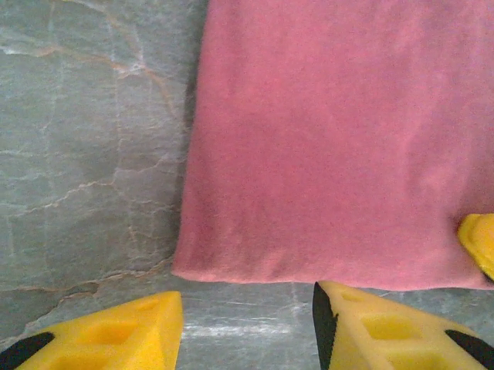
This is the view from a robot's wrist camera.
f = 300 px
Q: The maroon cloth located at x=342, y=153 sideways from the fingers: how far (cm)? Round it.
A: right 4
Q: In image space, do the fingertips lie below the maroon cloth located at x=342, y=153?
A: yes
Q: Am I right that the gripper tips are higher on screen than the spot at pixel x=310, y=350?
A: yes
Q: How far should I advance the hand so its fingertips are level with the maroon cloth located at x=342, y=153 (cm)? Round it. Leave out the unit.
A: 6
